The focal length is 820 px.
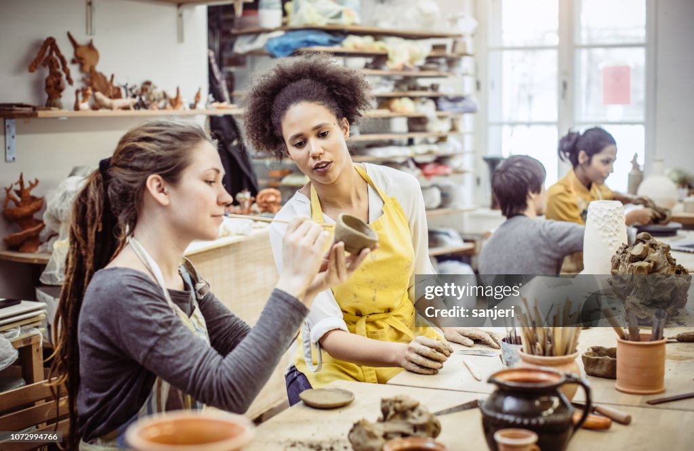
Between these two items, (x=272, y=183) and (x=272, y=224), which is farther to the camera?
(x=272, y=183)

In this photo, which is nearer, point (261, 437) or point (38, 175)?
point (261, 437)

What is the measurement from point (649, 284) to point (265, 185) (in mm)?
3849

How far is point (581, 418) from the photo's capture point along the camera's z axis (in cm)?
130

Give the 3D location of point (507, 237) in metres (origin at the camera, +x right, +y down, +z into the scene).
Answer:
(0.71, 0.05, 3.62)

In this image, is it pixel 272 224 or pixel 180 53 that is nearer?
pixel 272 224

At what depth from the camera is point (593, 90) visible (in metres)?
6.84

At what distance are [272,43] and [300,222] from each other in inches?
153

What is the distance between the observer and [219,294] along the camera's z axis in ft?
12.3

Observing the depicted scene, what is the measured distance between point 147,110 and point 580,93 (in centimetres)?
410

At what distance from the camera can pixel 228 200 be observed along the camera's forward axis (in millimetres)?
1724

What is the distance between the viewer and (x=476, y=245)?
658 cm

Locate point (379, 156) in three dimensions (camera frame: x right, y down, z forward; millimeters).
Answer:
(226, -472, 5609)

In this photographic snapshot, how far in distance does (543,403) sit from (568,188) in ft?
10.7

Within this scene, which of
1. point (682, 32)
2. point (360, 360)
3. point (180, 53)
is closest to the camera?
point (360, 360)

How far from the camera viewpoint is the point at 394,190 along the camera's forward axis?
2.49 metres

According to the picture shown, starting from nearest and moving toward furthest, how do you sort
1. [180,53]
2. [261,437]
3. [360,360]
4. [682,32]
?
[261,437] → [360,360] → [180,53] → [682,32]

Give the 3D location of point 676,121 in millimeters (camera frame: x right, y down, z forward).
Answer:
(2646, -837, 6574)

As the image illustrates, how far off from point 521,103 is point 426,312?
195 inches

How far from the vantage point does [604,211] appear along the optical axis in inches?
97.8

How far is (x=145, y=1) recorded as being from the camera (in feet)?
14.7

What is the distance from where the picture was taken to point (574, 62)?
22.4ft

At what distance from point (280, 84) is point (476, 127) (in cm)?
489
